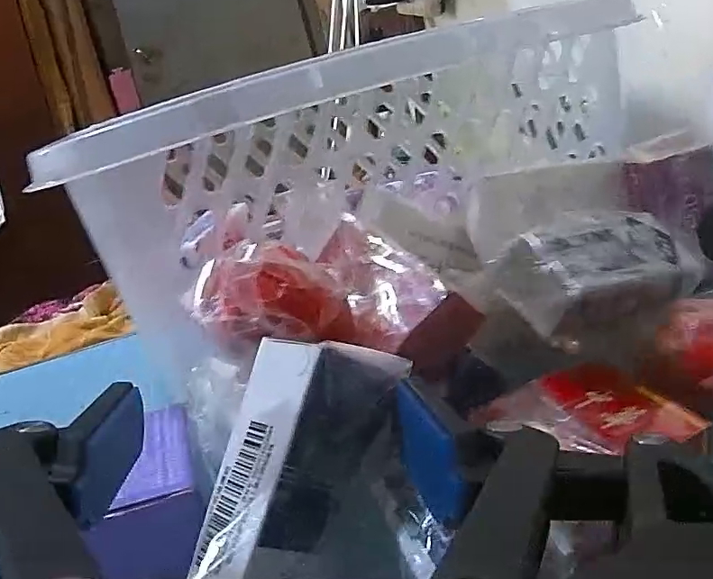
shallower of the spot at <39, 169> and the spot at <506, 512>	spot at <506, 512>
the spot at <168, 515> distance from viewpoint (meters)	0.166
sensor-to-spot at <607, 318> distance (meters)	0.191
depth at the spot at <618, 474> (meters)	0.093
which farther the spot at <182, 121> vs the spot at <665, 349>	spot at <182, 121>
